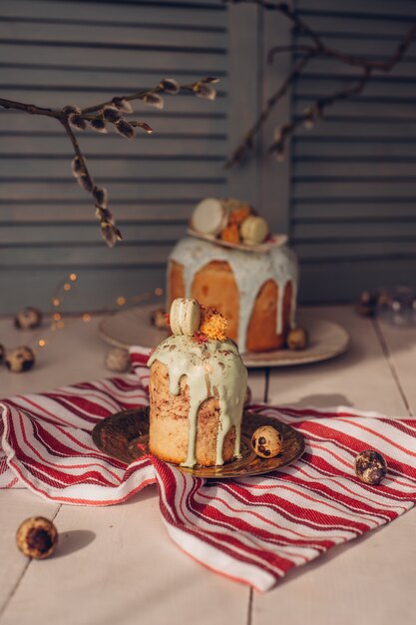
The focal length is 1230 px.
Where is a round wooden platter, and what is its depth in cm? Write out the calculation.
Position in the image: (151, 336)
Edges: (99, 326), (346, 346)
Size in pixels = √((346 - 99)² + (346 - 326)²) = 248 px
Physical size ≈ 31.2 cm
Depth = focal length × physical size / size in pixels = 1230 × 31.2 / 248 = 154.7 cm
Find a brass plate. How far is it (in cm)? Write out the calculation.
Position in the image: (135, 443)
Edges: (93, 435), (300, 453)
Size in pixels = √((300 - 93)² + (453 - 435)²) = 208 px
Physical size ≈ 20.0 cm
Depth = focal length × physical size / size in pixels = 1230 × 20.0 / 208 = 118.3 cm
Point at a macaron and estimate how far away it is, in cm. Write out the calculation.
Position in the image: (209, 217)
Edges: (197, 231), (221, 202)
Size in pixels = √((221 - 197)² + (231 - 202)²) = 38 px
Physical size ≈ 4.6 cm
Depth = focal length × physical size / size in pixels = 1230 × 4.6 / 38 = 148.9 cm
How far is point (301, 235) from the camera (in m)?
1.761
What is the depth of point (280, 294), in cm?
148.7
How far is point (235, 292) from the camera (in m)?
1.463
